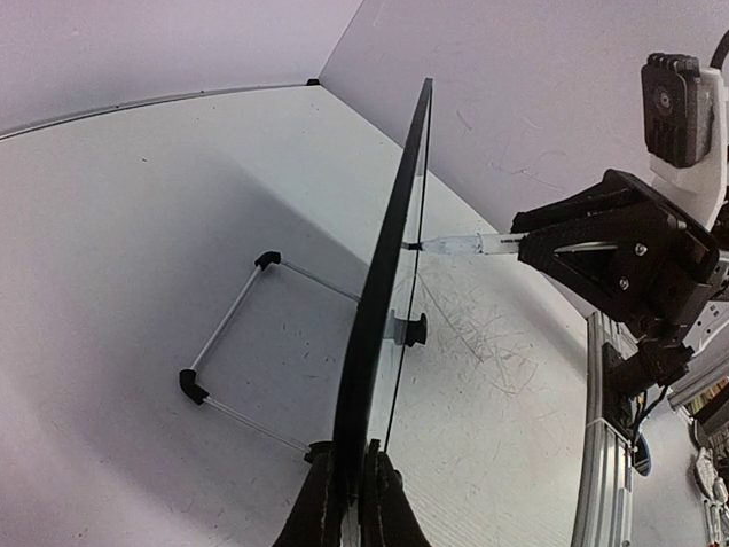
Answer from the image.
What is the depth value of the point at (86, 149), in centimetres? Somewhere near 32.4 cm.
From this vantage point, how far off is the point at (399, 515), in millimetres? Estimated at 64 mm.
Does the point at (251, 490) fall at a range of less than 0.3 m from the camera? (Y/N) Y
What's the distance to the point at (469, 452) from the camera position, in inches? About 12.9 in.
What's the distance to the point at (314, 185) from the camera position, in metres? That's 0.488 m.
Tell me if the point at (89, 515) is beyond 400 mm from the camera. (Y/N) N
